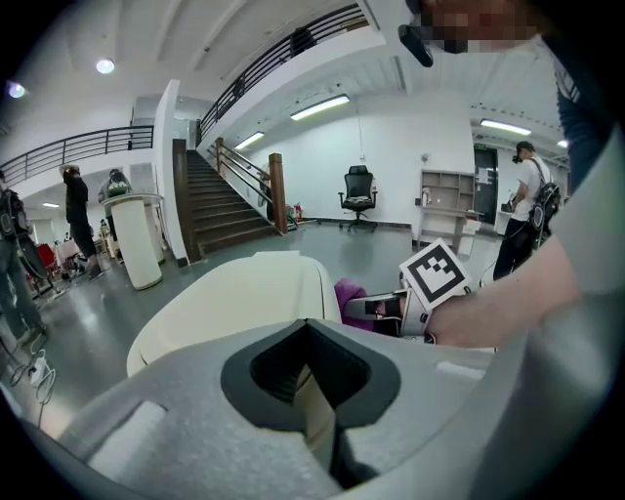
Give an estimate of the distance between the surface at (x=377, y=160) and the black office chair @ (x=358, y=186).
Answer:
~0.57 m
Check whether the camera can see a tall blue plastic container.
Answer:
no
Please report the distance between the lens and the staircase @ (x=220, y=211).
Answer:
It's 2.15 m away.
